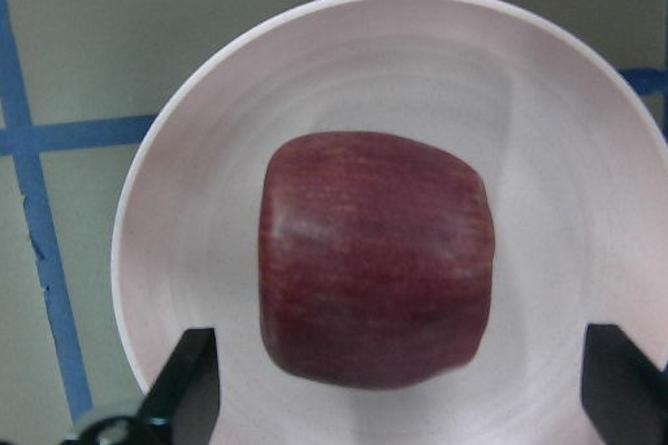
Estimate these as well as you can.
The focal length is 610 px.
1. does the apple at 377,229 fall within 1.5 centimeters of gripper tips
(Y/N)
N
